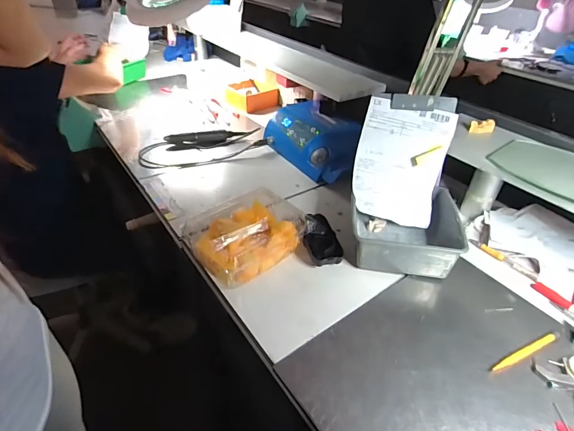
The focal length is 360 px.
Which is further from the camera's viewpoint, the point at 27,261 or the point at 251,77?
the point at 251,77

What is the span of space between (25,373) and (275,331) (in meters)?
0.288

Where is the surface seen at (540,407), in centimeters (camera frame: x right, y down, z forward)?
(27.7, 21.1, 40.0)

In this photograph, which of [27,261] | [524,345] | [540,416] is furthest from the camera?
[27,261]

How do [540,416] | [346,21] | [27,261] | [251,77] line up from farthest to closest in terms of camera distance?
[346,21] > [251,77] > [27,261] > [540,416]

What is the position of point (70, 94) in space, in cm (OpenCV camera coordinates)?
(-54.5, -30.4, 90.0)

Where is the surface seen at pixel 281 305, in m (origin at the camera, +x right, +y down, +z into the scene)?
(-0.008, 0.127, 0.511)

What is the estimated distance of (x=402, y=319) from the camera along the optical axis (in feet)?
1.583

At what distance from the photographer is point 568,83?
4.660 feet

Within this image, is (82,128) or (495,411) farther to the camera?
(82,128)

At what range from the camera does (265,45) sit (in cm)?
121.6

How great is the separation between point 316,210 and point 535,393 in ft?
1.351

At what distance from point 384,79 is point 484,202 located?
394mm

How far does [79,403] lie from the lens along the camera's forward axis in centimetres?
65.0

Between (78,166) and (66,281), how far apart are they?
0.996 ft

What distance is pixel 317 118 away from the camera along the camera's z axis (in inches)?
32.17

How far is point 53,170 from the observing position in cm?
88.8

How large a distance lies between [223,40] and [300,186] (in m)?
0.796

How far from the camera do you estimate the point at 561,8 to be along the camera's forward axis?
166.1cm

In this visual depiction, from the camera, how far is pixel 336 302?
51.3 cm

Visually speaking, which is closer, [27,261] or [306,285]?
[306,285]

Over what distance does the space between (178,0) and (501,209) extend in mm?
901

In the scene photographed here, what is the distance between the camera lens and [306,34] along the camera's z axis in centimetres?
240.6
